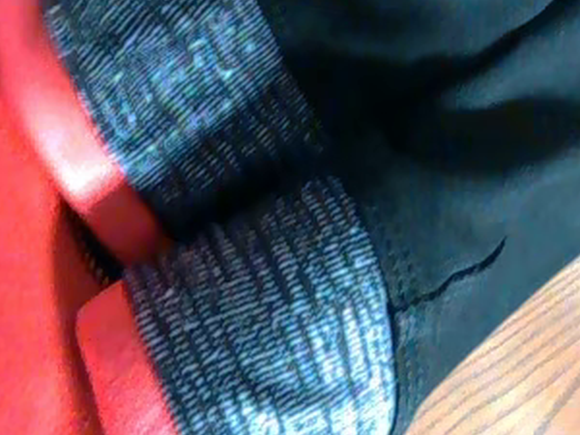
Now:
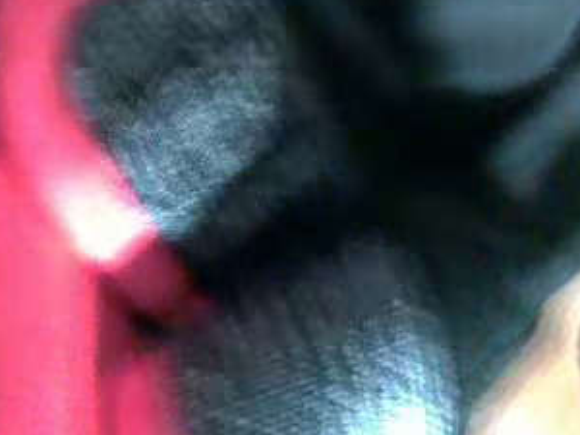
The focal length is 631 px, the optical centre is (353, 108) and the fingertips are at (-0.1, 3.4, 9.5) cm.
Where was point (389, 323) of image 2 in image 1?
[349, 248]
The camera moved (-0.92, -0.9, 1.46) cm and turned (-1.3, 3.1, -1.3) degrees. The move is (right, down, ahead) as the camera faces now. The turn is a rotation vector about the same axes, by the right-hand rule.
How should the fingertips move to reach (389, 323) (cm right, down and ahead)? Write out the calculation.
Same point in image 1: (349, 248)
Lens distortion: small
Without the rotation = (349, 248) rotated by (1.3, -3.1, 1.3) degrees = (312, 233)
Shift in y = 233 − 323 = -90 px
Pixels from centre = 233 − 108 = 125 px
Depth = (focal length × move down − pixels from centre × move ahead) / shift = (631 × (-0.9) − 125 × 1.46) / (-90) = (-567.9 − 182.5) / (-90) = -750.4 / (-90) = 8.3 cm
Right of the camera = (x − centre x) × depth / focal length = (389 − 353) × 8.3 / 631 = 0.5 cm
Down from the camera = (y − centre y) × depth / focal length = (323 − 108) × 8.3 / 631 = 2.8 cm
From the fingertips = (right, down, depth) − fingertips = (0.5, 2.8, 8.3) − (-0.1, 3.4, 9.5) = (0.6, -0.6, -1.2) cm
Is that point where the fingertips would close? yes
